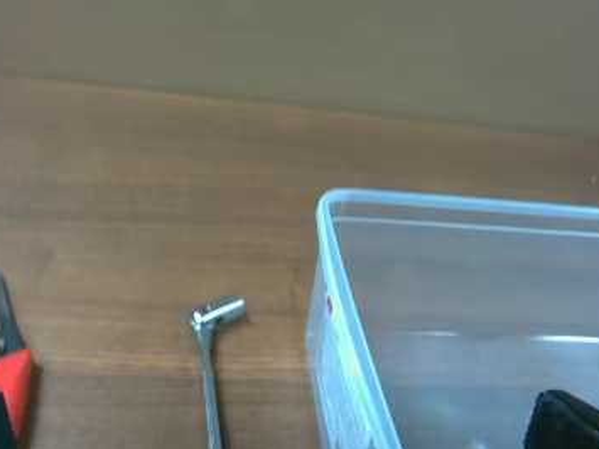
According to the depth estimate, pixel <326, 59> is 60 cm from the camera.
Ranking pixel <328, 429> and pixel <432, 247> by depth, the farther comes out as pixel <432, 247>.
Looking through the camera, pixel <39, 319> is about 31 cm away.
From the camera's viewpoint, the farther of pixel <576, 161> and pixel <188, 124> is pixel <576, 161>.
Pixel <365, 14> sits 57 cm from the camera.
